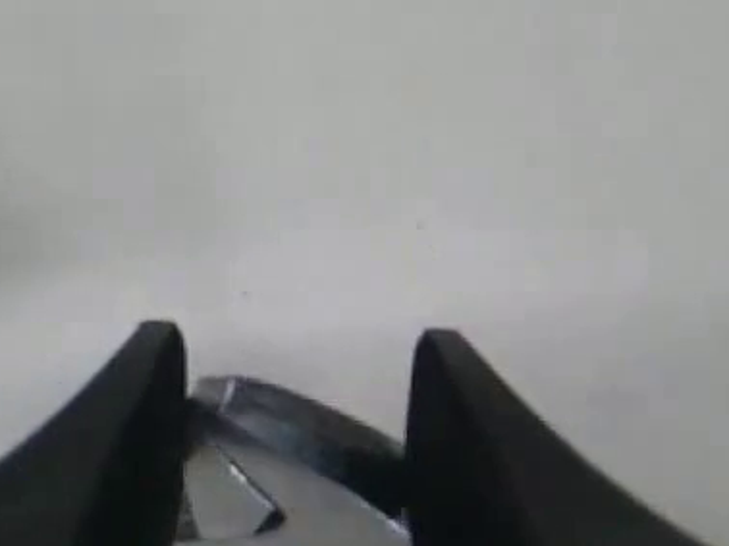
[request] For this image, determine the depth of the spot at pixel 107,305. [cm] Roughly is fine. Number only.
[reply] 26
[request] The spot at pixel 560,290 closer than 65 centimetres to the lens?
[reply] Yes
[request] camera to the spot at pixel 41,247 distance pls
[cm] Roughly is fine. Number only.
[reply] 26
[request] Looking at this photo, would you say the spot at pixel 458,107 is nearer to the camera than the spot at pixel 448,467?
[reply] No
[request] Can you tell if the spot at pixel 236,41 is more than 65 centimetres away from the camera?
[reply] No
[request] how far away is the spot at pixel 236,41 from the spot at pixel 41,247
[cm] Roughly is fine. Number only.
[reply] 8
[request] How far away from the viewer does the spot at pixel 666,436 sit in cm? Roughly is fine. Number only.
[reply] 28
